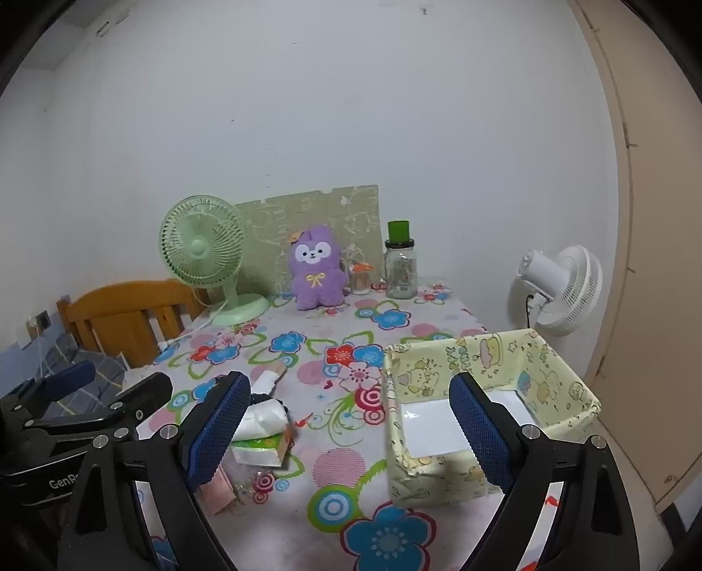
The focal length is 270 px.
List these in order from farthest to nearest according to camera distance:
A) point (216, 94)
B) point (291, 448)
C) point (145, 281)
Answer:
point (145, 281)
point (216, 94)
point (291, 448)

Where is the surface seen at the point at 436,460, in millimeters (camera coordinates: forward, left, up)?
(154, -60, -108)

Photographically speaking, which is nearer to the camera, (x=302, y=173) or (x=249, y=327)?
(x=249, y=327)

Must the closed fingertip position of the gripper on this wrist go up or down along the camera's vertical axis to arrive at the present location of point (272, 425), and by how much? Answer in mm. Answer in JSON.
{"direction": "down", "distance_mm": 93}

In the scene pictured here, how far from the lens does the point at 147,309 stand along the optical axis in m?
0.790

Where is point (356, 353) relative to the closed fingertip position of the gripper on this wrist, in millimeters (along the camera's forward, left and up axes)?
(340, -12, -55)

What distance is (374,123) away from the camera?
626 mm

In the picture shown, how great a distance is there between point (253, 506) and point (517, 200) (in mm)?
973

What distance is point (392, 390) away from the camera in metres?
0.231

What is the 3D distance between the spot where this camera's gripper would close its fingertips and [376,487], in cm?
18.5

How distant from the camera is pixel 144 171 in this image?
0.625m

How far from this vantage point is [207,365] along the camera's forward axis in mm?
470

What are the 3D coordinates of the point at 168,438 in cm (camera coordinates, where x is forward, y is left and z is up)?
(6.3, 5.7, -4.3)

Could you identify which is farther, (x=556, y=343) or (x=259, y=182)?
(x=556, y=343)

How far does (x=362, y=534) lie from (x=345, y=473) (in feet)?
0.255

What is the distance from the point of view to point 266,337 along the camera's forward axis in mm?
552

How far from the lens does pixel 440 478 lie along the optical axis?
15.7 centimetres

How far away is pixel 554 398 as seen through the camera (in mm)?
216

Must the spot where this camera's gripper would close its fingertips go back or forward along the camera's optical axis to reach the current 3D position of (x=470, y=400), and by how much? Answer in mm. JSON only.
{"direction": "back", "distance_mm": 41}

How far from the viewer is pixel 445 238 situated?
29.66 inches

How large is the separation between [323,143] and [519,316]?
0.876m

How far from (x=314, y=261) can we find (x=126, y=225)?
72.4 cm

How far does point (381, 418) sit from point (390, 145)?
67.0 centimetres

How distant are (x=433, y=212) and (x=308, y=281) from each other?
406 millimetres

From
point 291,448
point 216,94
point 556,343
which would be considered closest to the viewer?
point 291,448

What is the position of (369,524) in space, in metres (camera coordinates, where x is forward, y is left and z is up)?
(0.188, -0.019, -0.208)
